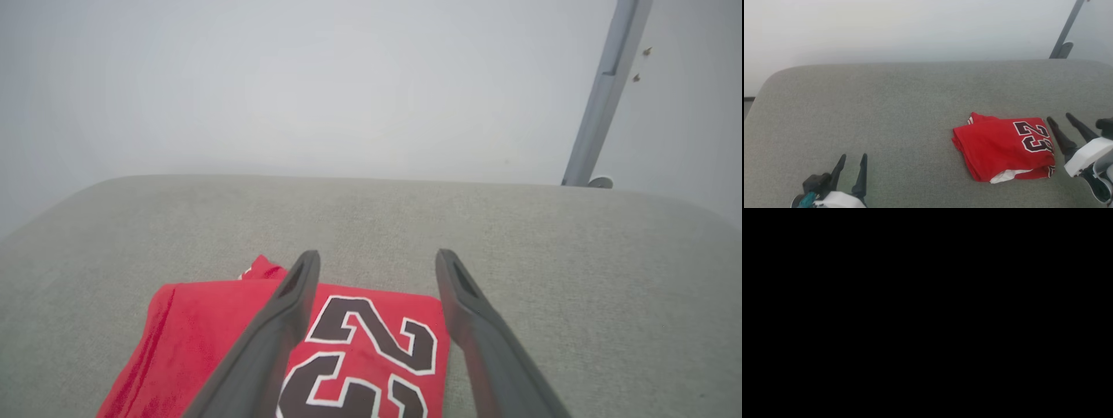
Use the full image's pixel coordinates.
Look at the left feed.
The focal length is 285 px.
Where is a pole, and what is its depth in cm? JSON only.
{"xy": [603, 92], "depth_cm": 44.5}
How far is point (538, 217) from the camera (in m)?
0.318
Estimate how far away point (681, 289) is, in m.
0.231
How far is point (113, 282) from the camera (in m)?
0.310
